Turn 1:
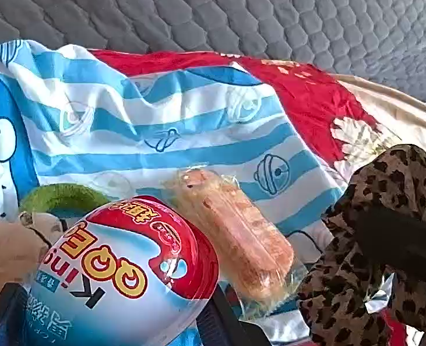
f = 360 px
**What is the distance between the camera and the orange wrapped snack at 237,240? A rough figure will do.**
Somewhere near 205 mm.

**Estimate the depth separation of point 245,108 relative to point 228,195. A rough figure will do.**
Roughly 91 mm farther from the camera.

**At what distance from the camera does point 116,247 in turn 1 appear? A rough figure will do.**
It's 91 mm away.

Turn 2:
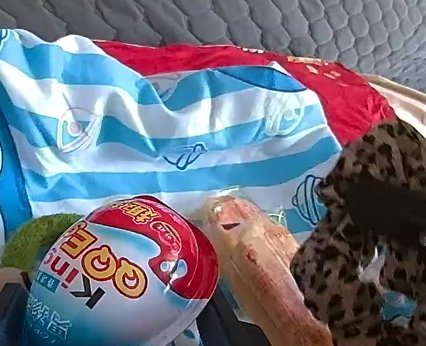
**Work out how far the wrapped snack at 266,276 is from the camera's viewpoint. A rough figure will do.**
161 mm.

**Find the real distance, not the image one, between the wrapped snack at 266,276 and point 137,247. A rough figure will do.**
I get 86 mm.

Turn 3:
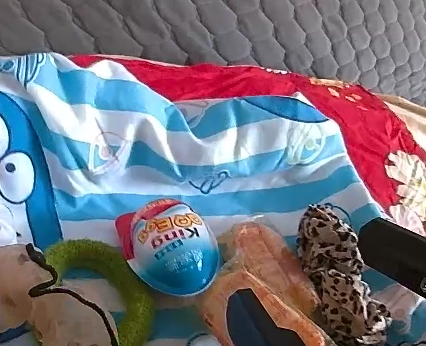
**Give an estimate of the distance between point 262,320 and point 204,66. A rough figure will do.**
Around 382 mm, point to point.

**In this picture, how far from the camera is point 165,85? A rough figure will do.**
That's 367 mm.

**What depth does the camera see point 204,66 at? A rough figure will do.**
The camera is 438 mm from point 204,66.

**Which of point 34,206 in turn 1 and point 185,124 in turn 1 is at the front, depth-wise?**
Point 34,206 in turn 1 is the nearer one.

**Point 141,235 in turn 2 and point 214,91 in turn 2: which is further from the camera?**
Point 214,91 in turn 2 sits farther back.

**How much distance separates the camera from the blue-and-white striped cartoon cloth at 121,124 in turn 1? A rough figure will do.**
Estimated at 290 mm.

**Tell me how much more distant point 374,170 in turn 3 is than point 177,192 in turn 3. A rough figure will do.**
I'd say 113 mm.

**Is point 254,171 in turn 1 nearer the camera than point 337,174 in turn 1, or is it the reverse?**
Point 254,171 in turn 1 is closer.

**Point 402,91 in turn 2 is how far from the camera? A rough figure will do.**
About 688 mm.

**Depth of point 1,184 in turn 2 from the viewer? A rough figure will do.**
Roughly 197 mm.

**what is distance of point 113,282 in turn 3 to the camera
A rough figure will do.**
Close to 195 mm.

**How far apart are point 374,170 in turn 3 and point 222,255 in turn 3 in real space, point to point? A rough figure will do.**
I get 239 mm.

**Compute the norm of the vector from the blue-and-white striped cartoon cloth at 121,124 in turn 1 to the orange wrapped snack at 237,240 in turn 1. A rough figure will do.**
Roughly 146 mm in a straight line.

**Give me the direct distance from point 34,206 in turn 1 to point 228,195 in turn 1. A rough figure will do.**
The distance is about 127 mm.

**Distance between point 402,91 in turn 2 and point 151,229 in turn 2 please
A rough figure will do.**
About 757 mm apart.

